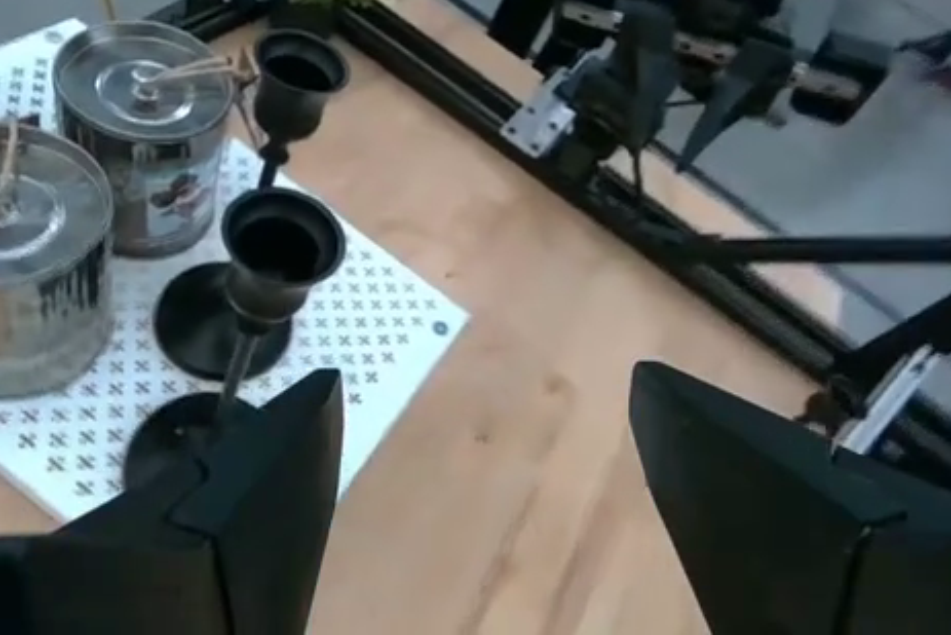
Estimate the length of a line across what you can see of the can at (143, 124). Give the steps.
Actual size ≈ 11.3 cm
Opposite edges: (143, 21), (143, 255)
Apparent size = 255 - 21 = 234 px
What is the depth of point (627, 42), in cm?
39.2
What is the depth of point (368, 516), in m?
0.452
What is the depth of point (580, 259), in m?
0.686
